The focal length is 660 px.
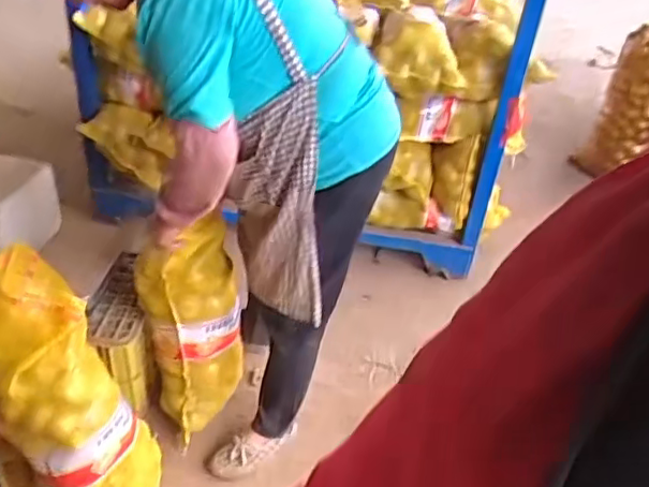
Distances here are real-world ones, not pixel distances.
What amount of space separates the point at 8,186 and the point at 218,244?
2.350ft

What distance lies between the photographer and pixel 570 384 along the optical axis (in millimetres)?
183

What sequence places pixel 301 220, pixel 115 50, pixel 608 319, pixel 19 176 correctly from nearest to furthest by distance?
pixel 608 319 → pixel 301 220 → pixel 19 176 → pixel 115 50

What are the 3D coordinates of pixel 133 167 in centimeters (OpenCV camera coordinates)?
(-69.5, -27.5, 240.2)

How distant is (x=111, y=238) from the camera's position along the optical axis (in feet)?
6.78

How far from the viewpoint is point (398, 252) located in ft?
7.99

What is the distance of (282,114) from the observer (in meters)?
1.21

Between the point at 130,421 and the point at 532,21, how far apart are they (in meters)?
1.52

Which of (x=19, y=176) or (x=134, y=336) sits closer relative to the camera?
(x=134, y=336)

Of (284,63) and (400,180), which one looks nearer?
(284,63)

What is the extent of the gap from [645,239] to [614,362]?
0.110 ft

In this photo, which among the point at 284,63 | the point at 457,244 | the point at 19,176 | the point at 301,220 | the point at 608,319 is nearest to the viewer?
the point at 608,319

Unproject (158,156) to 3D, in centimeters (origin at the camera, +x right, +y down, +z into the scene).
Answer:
(-59.2, -31.1, 235.1)

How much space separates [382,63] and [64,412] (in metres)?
1.30

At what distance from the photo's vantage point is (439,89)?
201.0 cm

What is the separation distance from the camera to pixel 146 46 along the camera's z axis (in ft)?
3.78

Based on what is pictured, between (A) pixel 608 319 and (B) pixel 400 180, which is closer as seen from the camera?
(A) pixel 608 319

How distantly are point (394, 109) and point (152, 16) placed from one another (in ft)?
1.60

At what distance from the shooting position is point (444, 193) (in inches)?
88.66

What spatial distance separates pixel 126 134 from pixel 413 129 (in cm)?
94.6

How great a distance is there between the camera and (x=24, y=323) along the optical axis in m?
1.25

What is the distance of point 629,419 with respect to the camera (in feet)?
0.57

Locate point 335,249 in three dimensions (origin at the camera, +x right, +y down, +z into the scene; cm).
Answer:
(2.2, 1.2, 137.2)
